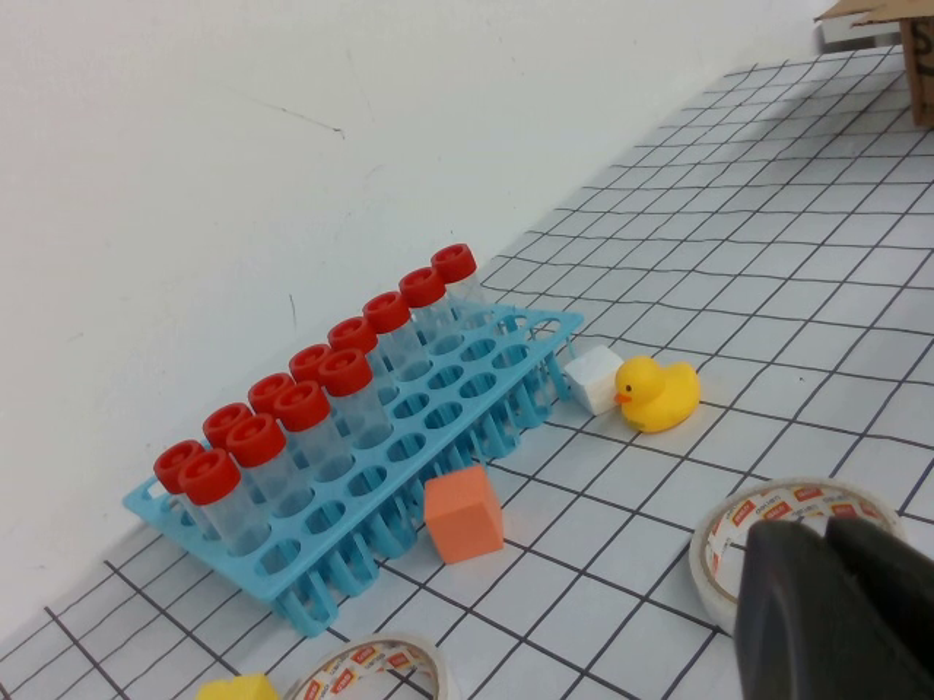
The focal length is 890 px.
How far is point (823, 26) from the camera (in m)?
1.225
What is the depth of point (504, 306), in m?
0.627
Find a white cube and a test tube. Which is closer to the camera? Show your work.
White cube: at (591, 372), depth ≈ 55.9 cm
Test tube: at (209, 477), depth ≈ 46.0 cm
Compare the depths: 46.0 < 55.9
Answer: test tube
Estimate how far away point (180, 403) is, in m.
0.659
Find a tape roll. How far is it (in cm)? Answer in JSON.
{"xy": [803, 499], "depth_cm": 42.0}
